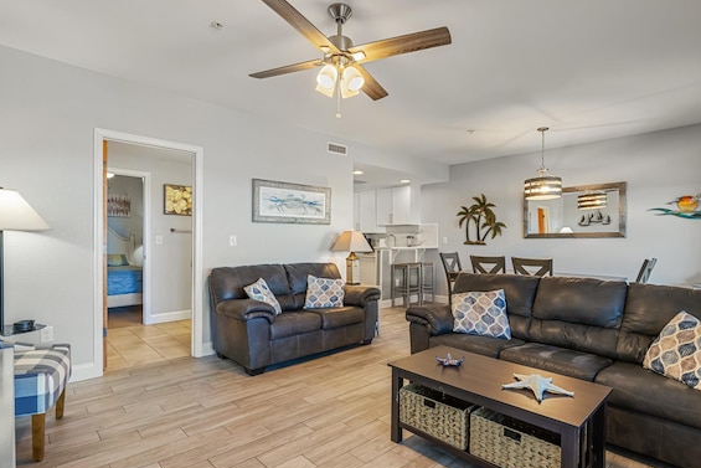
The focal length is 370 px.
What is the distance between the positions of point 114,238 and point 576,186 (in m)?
7.96

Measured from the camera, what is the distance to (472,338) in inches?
115

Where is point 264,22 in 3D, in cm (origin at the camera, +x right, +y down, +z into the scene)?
(-56, -138, 251)

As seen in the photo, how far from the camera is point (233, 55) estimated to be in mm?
2964

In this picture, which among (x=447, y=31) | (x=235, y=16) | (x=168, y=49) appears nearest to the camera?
(x=447, y=31)

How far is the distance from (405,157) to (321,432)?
15.7 ft

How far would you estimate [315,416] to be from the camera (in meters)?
2.56

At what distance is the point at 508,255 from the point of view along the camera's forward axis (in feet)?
20.5

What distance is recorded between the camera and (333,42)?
2.20 m

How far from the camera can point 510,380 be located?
6.44ft

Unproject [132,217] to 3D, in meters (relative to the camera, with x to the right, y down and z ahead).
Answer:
(-4.13, -0.30, 7.26)

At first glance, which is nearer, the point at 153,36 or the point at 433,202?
the point at 153,36

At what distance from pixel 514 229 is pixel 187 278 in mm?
5325

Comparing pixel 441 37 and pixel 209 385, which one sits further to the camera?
pixel 209 385

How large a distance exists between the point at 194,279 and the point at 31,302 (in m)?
1.26

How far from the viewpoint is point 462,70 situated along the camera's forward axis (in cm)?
311

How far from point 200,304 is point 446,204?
16.2 feet

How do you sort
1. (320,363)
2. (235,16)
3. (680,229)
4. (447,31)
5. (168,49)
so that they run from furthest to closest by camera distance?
(680,229)
(320,363)
(168,49)
(235,16)
(447,31)

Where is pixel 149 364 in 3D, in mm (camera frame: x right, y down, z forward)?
(-1946, 1272, 3668)

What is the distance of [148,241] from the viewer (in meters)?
5.43

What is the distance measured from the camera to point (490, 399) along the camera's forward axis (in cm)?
174

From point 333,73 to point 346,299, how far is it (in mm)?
2629

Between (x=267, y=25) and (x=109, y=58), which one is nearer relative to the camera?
(x=267, y=25)
